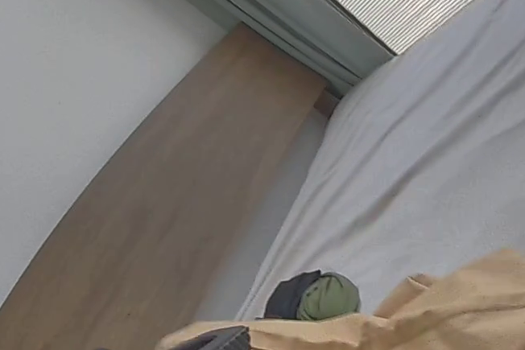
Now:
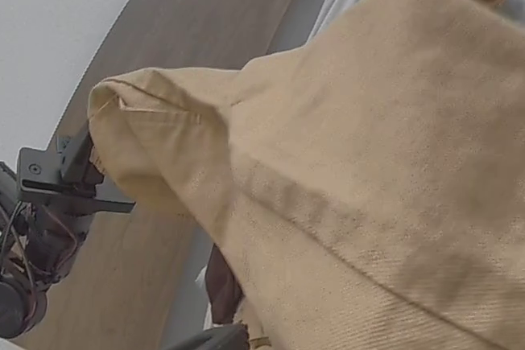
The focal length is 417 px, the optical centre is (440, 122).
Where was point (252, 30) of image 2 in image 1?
[232, 201]
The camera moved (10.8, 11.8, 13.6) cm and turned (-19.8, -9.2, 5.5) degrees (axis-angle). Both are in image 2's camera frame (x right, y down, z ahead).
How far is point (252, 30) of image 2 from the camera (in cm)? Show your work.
In image 1: (232, 201)
Lens distortion: too large to triangulate
Depth by eye ≈ 104.6 cm
